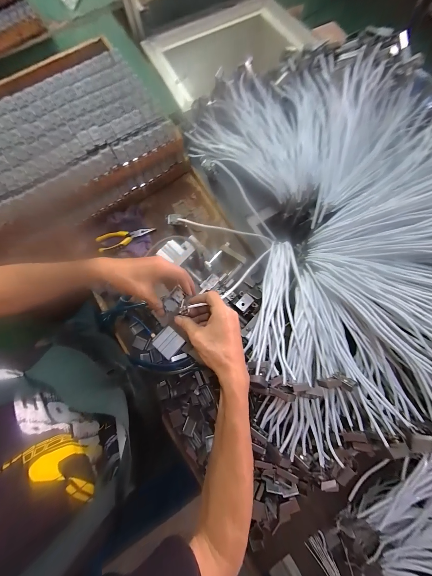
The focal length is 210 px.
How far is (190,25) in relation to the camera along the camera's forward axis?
2.502ft

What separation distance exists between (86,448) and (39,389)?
94 millimetres

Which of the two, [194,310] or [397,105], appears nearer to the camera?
[194,310]

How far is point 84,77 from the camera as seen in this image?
0.465 meters

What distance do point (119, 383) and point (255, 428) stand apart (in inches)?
9.75

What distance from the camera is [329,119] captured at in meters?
0.486

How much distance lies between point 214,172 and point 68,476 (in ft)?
2.049

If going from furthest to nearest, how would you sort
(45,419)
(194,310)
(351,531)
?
(351,531) > (194,310) > (45,419)

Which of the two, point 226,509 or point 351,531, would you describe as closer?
point 226,509

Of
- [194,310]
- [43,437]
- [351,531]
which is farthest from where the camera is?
[351,531]

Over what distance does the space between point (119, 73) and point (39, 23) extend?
1.726 feet

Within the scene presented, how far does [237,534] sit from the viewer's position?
0.239m

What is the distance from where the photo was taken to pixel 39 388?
0.258 metres

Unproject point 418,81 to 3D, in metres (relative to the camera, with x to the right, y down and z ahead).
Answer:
(0.458, -0.466, 0.469)

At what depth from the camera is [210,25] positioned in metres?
0.765

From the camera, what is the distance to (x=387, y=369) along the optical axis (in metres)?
0.394

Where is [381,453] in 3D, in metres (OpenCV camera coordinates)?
(0.252, 0.253, 0.316)

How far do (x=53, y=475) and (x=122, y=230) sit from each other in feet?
1.549

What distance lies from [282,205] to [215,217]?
0.185m

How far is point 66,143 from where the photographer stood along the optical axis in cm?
42.4

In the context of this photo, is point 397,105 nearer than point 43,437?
No

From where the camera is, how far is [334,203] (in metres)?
0.487

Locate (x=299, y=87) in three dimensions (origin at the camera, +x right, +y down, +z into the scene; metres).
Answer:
(0.209, -0.498, 0.516)
